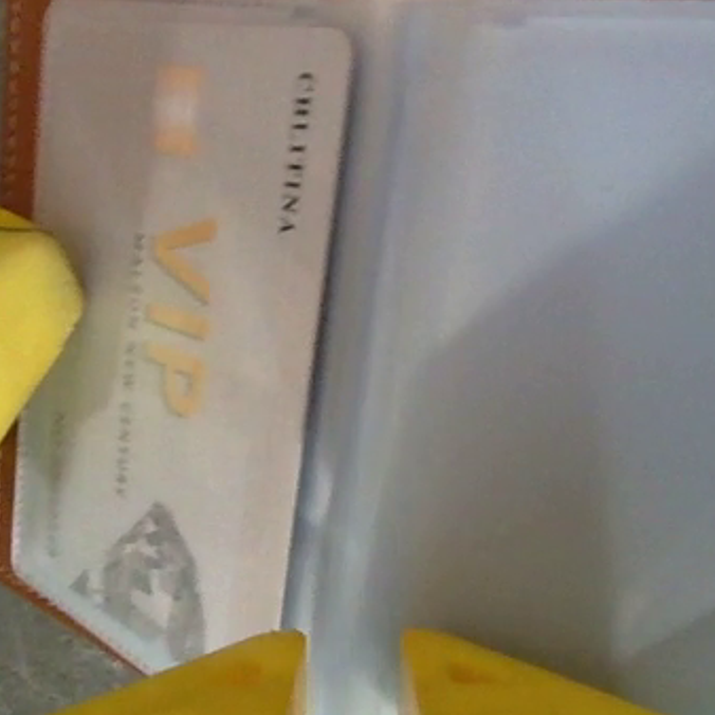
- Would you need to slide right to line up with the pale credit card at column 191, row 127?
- No.
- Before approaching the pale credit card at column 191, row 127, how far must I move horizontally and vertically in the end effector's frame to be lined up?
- You'd move 0.8in left and 2.1in up.
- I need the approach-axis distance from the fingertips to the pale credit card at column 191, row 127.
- Close to 1.5in.
